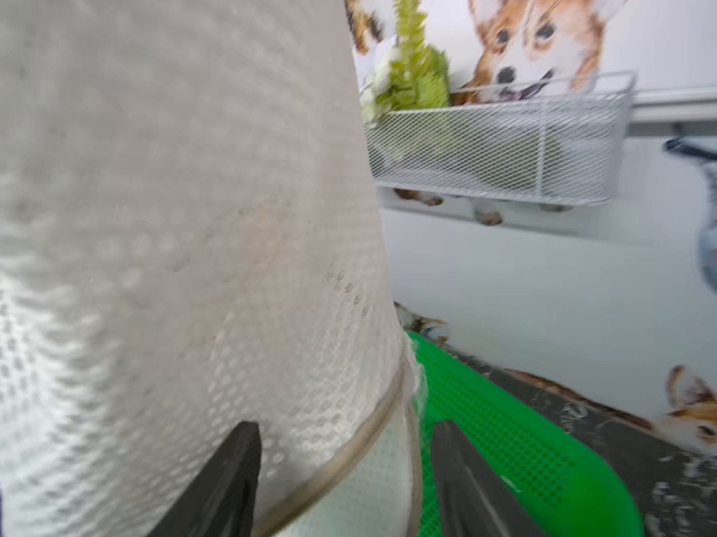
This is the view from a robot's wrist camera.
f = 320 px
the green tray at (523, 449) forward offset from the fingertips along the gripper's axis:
19.9 cm
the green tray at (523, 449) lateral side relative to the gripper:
Right
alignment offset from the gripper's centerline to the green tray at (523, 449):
Right by 22.0 cm, down by 30.1 cm
